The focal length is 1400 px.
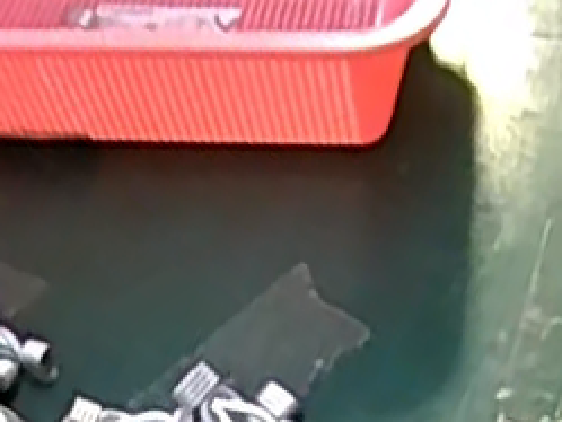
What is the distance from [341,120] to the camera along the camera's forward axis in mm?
533

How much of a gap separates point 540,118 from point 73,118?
18.6cm

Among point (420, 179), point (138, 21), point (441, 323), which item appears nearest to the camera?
point (441, 323)

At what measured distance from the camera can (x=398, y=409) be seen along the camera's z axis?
45.6cm

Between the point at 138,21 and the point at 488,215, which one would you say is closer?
the point at 488,215

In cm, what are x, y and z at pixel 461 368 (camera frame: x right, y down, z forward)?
(6.0, 5.3, 46.7)

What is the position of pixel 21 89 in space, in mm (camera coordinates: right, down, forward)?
(-100, -47, 543)

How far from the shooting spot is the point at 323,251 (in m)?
0.514

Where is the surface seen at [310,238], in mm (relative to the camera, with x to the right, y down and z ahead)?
(11, 10, 518)

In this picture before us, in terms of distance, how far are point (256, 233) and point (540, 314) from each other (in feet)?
0.367

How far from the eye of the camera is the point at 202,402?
452 millimetres

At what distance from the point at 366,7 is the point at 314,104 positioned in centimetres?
10.7

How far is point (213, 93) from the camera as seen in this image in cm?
52.5

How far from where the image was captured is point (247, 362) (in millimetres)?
477

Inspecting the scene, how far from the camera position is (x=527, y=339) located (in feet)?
1.551

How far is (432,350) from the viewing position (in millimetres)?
476

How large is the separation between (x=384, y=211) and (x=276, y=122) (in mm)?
54

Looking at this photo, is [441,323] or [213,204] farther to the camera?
[213,204]

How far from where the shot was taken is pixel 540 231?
50.7 cm

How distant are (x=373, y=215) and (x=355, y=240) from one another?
1.4 cm

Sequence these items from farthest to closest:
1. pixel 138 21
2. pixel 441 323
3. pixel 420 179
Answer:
pixel 138 21, pixel 420 179, pixel 441 323

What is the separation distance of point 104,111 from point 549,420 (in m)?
0.212
